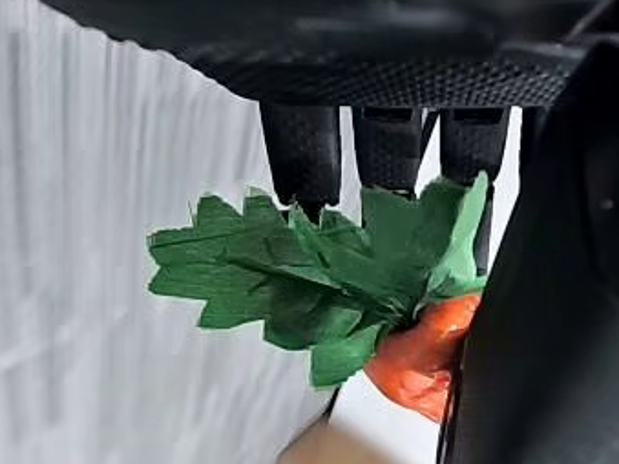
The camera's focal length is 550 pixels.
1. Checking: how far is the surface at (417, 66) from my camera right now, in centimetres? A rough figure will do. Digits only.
7
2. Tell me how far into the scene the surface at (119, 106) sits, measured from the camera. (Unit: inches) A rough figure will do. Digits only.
39
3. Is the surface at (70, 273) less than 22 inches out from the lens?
No.
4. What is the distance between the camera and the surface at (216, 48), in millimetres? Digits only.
72
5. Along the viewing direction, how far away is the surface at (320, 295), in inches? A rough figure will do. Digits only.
5
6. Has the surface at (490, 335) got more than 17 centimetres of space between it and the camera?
No.
